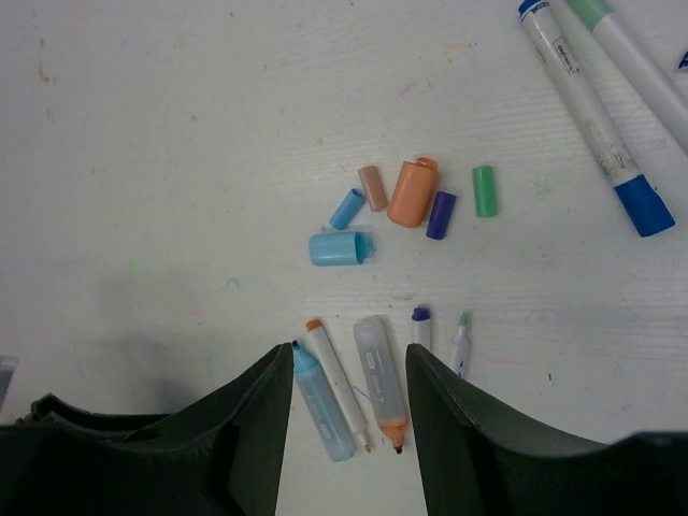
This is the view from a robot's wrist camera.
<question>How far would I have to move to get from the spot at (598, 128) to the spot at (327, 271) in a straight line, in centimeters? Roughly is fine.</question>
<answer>20 centimeters.</answer>
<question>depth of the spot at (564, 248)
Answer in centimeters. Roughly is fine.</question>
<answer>25 centimeters.</answer>
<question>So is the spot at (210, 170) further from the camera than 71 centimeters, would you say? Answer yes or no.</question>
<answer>No.</answer>
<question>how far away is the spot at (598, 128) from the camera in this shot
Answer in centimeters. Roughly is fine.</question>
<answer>22 centimeters.</answer>
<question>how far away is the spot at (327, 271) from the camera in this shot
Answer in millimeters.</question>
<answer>328 millimeters.</answer>
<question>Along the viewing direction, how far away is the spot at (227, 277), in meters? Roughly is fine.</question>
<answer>0.38 meters.</answer>
